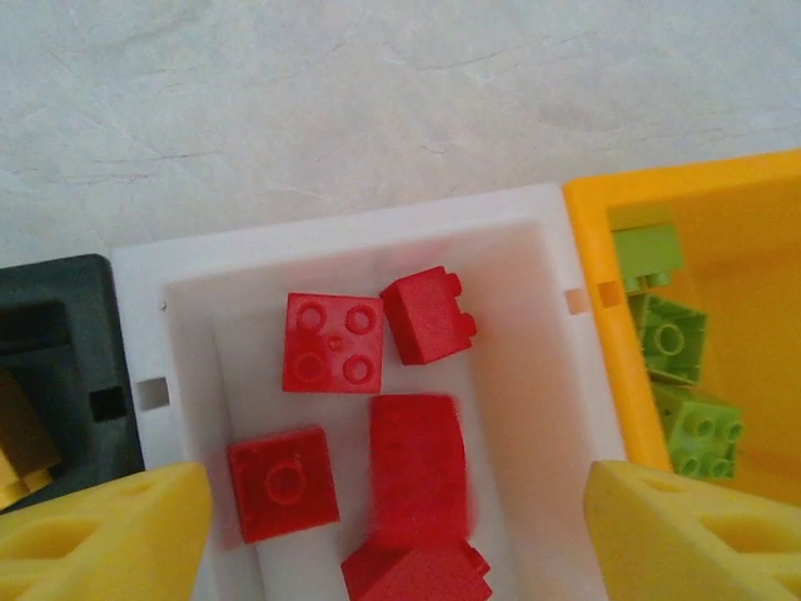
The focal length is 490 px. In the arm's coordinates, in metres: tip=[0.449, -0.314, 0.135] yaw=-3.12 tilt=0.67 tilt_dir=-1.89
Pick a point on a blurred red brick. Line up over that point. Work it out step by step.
Blurred red brick: pixel (419, 470)
Where the gripper would land: (329, 435)
Offset right in the picture: about 0.024 m
Offset up in the picture: about -0.008 m
Picture right, in the arm's axes = (cos(yaw), sin(yaw)) = (cos(-3.12), sin(-3.12)) = (-1.000, -0.022)
Picture up, in the arm's axes = (-sin(yaw), cos(yaw)) = (0.022, -1.000)
Move = offset right * picture right + offset up * picture up = 0.024 * (-1.000, -0.022) + (-0.008) * (0.022, -1.000) = (-0.024, 0.007) m
New position = tip + move = (0.449, -0.314) + (-0.024, 0.007) = (0.425, -0.307) m
Length of the move = sqrt((-0.024)^2 + 0.007^2) = 0.025 m
Lined up already (within 0.02 m)? 0.025 >= 0.02, so no
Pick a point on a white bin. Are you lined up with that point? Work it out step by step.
White bin: pixel (339, 231)
Where the gripper would land: (329, 435)
Offset right in the picture: about -0.008 m (as if seen from straight overhead; perspective puts the point's pixel right of the landing spot)
Offset up in the picture: about 0.058 m
Picture right, in the arm's axes = (cos(yaw), sin(yaw)) = (cos(-3.12), sin(-3.12)) = (-1.000, -0.022)
Picture up, in the arm's axes = (-sin(yaw), cos(yaw)) = (0.022, -1.000)
Move = offset right * picture right + offset up * picture up = -0.008 * (-1.000, -0.022) + 0.058 * (0.022, -1.000) = (0.009, -0.058) m
New position = tip + move = (0.449, -0.314) + (0.009, -0.058) = (0.458, -0.372) m
Length of the move = sqrt(0.009^2 + (-0.058)^2) = 0.059 m
Lined up (within 0.02 m)? 0.059 >= 0.02, so no
